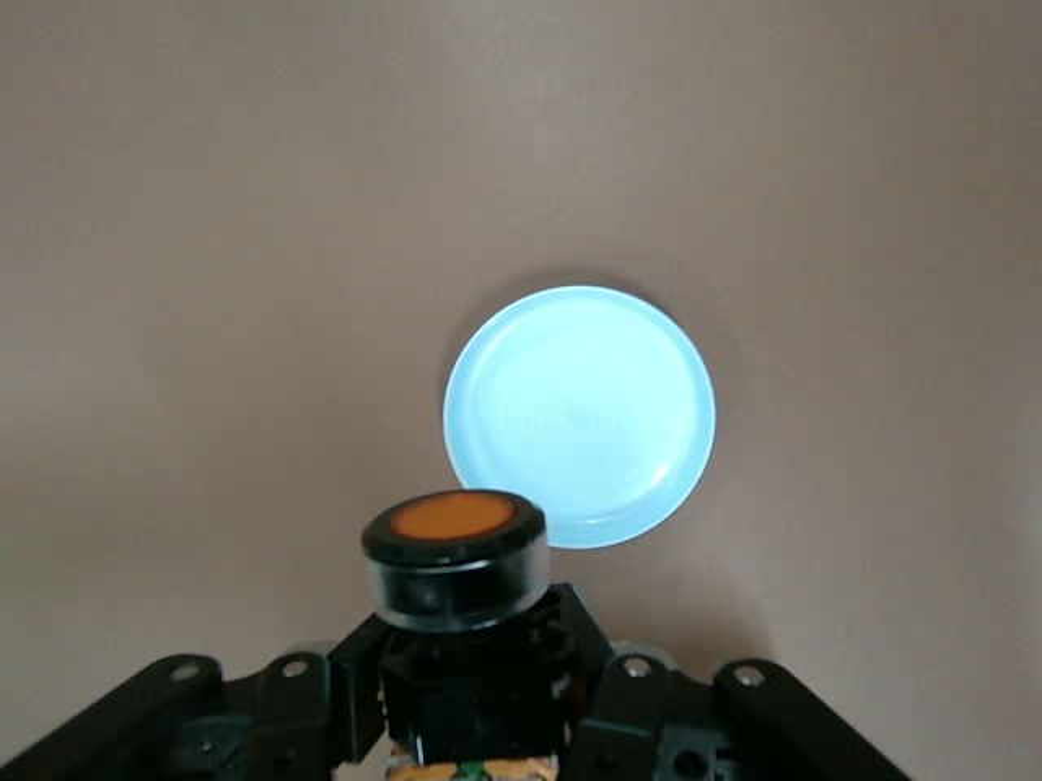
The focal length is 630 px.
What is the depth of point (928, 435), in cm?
44.4
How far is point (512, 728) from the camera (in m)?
0.111
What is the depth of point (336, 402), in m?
0.459
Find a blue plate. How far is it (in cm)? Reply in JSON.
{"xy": [580, 410], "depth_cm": 44.8}
